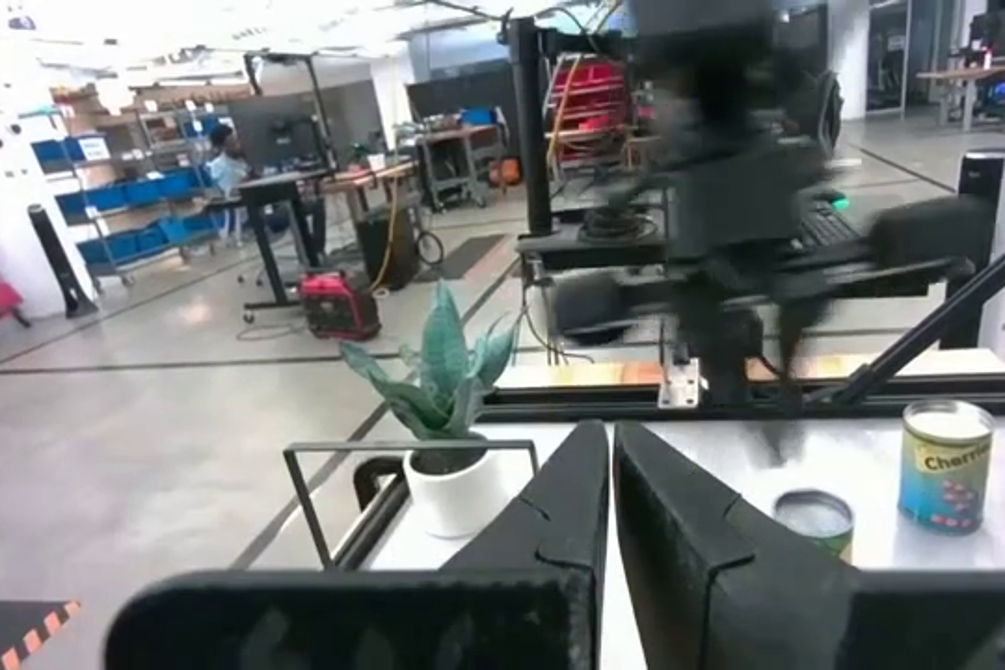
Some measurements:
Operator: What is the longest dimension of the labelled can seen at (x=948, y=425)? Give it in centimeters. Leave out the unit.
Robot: 11.5
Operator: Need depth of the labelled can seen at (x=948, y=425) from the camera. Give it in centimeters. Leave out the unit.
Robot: 51.6
